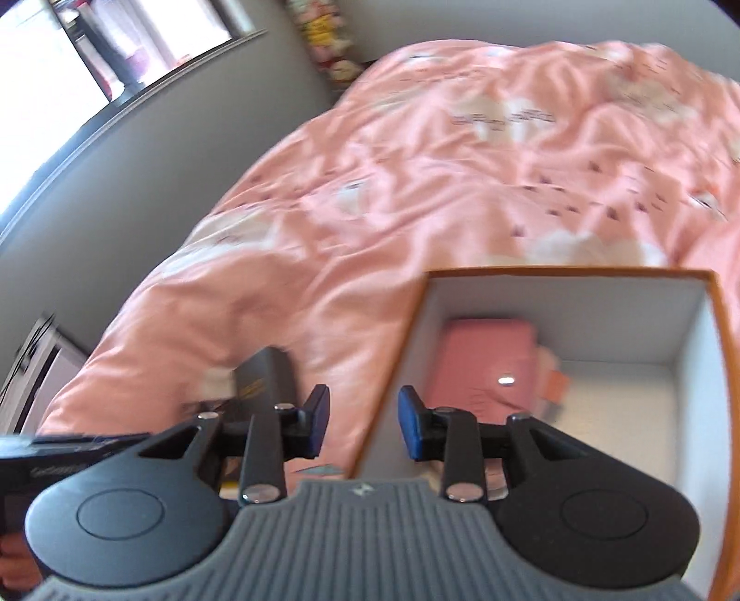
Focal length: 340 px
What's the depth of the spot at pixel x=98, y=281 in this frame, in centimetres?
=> 108.4 centimetres
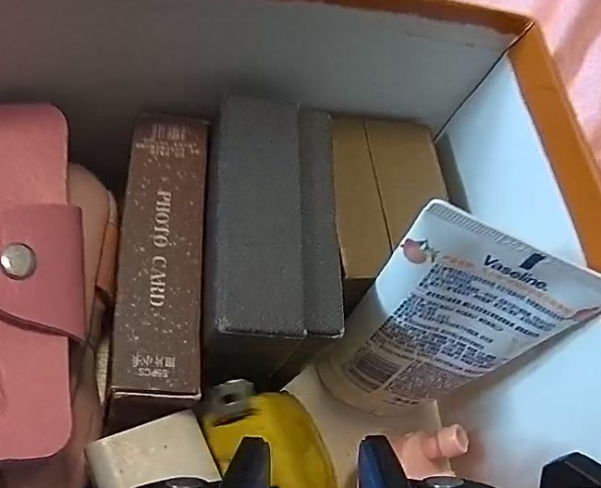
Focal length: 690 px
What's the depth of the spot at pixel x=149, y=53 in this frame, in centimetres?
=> 17.9 centimetres
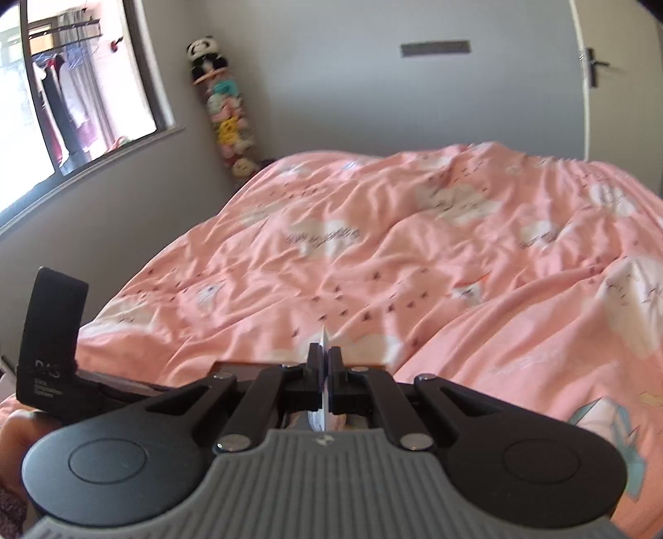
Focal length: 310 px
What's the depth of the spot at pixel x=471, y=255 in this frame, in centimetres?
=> 54.0 centimetres
